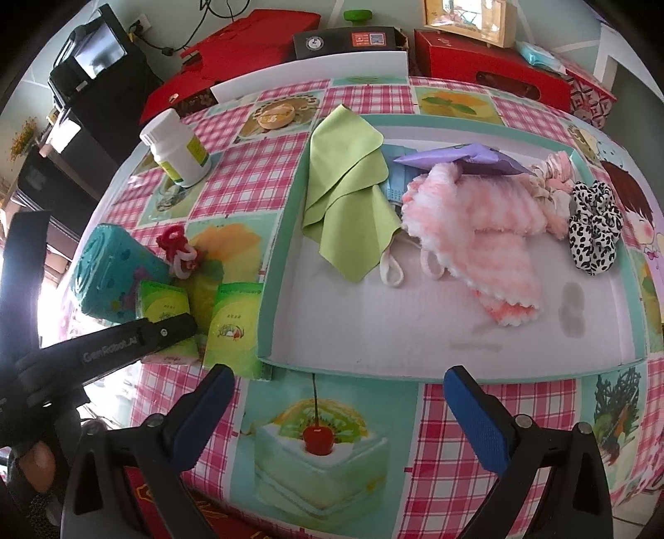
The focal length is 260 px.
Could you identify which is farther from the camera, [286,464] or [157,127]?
[157,127]

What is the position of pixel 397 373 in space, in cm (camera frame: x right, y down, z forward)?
(3.7, 4.9, 14.7)

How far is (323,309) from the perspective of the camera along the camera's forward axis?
0.556ft

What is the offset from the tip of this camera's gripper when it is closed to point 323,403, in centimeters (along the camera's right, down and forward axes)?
(-1.0, 3.3, 2.0)

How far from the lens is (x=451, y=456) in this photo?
0.393 feet

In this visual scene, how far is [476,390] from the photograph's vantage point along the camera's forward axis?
0.267ft

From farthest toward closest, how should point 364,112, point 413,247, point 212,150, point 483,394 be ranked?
point 212,150
point 364,112
point 413,247
point 483,394

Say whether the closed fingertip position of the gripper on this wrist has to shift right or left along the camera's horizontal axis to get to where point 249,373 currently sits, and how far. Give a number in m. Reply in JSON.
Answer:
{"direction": "left", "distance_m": 0.055}

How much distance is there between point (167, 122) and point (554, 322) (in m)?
0.40

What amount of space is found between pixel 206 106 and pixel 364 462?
83.7 cm

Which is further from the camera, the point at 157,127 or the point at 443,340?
the point at 157,127

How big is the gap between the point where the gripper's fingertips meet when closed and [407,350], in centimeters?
4.7

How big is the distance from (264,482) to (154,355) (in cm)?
11.2

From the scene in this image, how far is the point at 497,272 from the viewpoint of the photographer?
0.13 meters

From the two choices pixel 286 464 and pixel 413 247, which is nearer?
pixel 286 464

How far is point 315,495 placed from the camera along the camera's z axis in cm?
12.3

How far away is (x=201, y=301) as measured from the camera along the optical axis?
0.647ft

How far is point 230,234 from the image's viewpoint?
216 millimetres

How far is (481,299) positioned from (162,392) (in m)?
0.26

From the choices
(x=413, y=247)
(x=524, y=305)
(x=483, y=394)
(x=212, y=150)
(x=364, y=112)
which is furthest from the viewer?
(x=212, y=150)

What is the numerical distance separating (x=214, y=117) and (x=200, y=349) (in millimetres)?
398

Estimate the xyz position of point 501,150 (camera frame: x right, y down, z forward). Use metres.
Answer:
(0.174, -0.150, 0.196)

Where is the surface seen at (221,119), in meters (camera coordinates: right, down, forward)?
(-0.193, -0.290, 0.321)

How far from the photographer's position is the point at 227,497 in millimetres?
125

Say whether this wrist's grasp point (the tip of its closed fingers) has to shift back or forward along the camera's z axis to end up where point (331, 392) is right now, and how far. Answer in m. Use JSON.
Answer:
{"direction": "forward", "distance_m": 0.022}

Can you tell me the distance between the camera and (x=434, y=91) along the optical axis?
254 mm

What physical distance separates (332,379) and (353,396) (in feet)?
0.06
